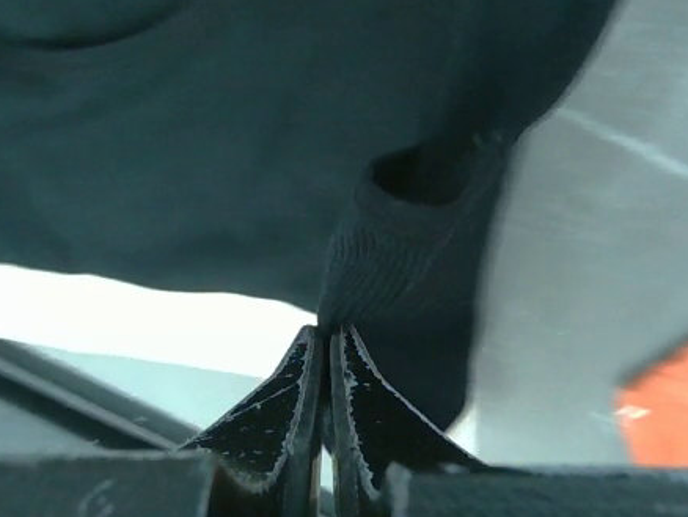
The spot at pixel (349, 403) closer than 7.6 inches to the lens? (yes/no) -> yes
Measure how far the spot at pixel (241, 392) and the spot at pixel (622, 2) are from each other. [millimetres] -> Roughly 191 millimetres in a straight line.
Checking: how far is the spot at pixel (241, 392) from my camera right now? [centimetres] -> Depth: 25.2 centimetres.
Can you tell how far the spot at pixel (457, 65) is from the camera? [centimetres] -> Looks like 16.7 centimetres.
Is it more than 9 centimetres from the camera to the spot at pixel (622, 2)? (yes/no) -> yes
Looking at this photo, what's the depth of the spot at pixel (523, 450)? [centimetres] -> It's about 23.0 centimetres away.
